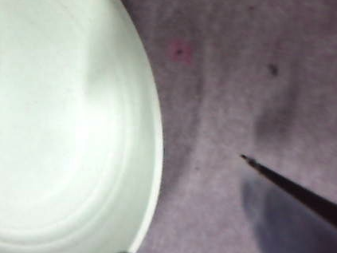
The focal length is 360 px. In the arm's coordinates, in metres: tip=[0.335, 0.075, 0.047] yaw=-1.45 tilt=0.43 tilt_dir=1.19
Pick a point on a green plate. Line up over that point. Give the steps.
Green plate: pixel (3, 86)
Spot straight below the gripper: (144, 140)
Gap right in the picture ~ -0.080 m
Gap up in the picture ~ 0.019 m
Picture right, in the arm's axes = (cos(yaw), sin(yaw)) = (cos(-1.45), sin(-1.45)) = (0.121, -0.993)
Picture up, in the arm's axes = (-sin(yaw), cos(yaw)) = (0.993, 0.121)
Move = gap right * picture right + gap up * picture up = -0.080 * (0.121, -0.993) + 0.019 * (0.993, 0.121) = (0.009, 0.082) m
New position = tip + move = (0.335, 0.075) + (0.009, 0.082) = (0.344, 0.157) m
Length of the move = sqrt(0.009**2 + 0.082**2) = 0.082 m
Lined up to begin with (within 0.02 m)? 0.082 >= 0.02, so no
